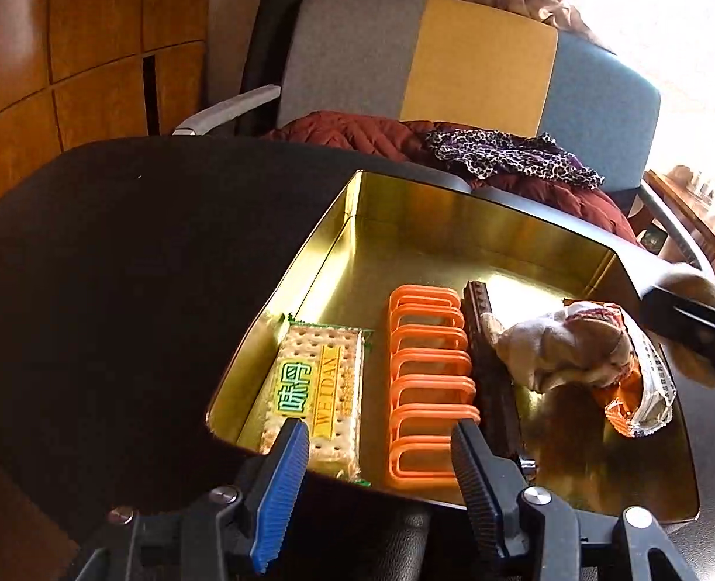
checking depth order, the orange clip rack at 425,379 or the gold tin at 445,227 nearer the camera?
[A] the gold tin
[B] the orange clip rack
[B] the orange clip rack

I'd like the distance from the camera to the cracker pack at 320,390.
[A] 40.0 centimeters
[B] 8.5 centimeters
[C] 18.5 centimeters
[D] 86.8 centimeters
[C] 18.5 centimeters

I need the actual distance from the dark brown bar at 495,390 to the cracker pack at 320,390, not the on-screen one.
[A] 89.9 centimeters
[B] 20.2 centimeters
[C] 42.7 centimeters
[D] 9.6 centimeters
[D] 9.6 centimeters

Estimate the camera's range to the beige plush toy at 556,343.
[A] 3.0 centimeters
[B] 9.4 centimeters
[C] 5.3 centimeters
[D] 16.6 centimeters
[D] 16.6 centimeters

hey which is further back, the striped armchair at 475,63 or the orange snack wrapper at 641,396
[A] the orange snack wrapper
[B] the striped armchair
[B] the striped armchair

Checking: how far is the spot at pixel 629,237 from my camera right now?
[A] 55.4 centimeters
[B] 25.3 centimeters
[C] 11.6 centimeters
[A] 55.4 centimeters

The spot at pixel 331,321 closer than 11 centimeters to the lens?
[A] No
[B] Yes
[A] No

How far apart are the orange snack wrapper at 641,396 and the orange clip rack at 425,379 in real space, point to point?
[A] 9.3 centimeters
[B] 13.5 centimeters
[B] 13.5 centimeters

